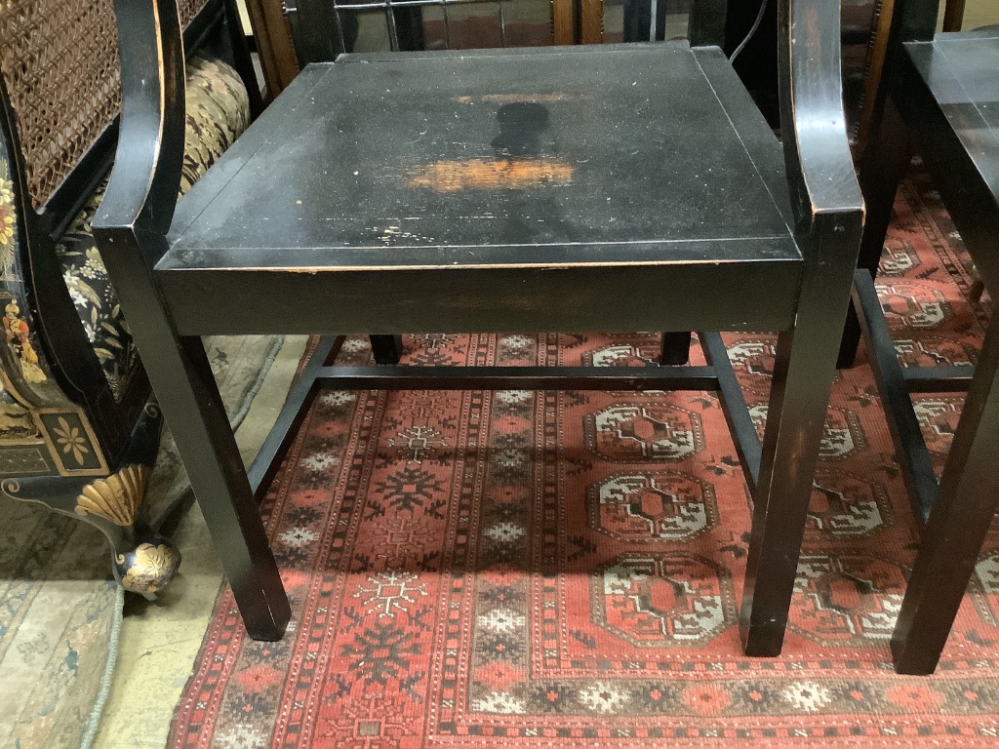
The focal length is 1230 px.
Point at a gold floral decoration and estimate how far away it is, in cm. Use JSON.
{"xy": [115, 495], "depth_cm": 130.1}
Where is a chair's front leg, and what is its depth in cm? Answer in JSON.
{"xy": [223, 490], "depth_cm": 121.7}
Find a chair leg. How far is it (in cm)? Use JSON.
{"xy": [796, 438], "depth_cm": 113.1}
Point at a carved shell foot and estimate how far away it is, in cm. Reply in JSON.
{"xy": [147, 568], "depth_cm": 135.3}
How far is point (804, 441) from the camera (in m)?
1.132
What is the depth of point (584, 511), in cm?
149.5
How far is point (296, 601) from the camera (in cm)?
140.3
